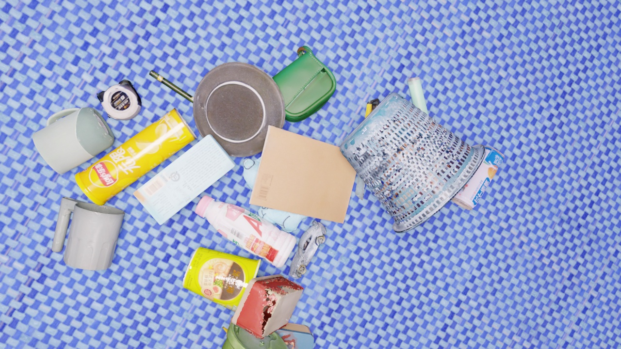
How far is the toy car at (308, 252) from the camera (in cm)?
88.7
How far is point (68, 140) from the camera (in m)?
0.747
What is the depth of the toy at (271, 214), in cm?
87.3
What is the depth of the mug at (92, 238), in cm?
80.1
